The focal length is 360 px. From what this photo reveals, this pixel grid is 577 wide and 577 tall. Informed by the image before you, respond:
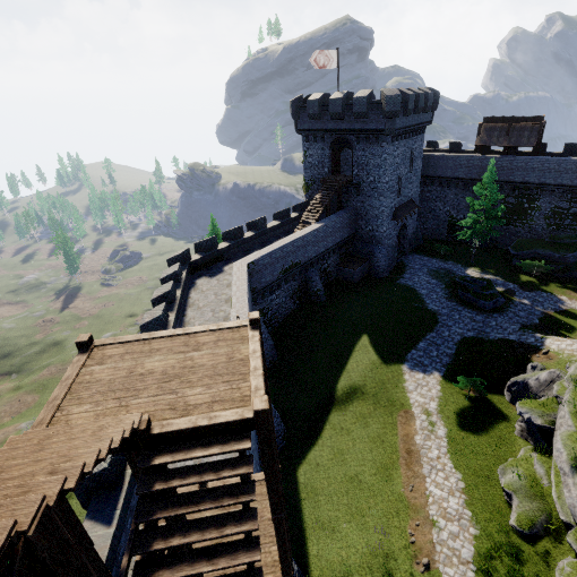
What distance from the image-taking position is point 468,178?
4207 cm

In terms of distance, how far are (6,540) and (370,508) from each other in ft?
59.7

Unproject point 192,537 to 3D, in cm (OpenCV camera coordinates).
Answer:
(-138, 365, 529)

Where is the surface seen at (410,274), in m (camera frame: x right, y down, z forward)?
(13.01, -1.48, 37.85)

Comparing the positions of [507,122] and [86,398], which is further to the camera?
[507,122]

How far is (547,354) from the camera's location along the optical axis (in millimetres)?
21643

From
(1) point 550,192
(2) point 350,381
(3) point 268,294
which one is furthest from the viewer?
(1) point 550,192

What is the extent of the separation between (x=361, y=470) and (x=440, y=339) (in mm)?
12312

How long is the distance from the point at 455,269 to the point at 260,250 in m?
22.1

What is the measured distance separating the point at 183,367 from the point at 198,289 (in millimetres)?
18516

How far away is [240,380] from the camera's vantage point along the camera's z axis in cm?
711

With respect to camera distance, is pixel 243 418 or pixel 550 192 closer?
pixel 243 418

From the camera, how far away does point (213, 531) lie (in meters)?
5.34

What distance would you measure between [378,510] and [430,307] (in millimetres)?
18750

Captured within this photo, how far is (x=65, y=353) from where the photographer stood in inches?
2693

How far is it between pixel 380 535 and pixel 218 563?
14.3 m

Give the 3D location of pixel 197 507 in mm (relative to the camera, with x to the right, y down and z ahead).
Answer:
(-1368, 3326, 5497)

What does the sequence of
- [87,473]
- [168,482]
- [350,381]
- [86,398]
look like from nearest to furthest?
1. [87,473]
2. [168,482]
3. [86,398]
4. [350,381]

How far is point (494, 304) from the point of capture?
30.2 metres

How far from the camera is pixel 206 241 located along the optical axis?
2863cm

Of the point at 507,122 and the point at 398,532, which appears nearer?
the point at 398,532

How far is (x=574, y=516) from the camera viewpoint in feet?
39.6

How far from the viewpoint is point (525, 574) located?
43.9ft
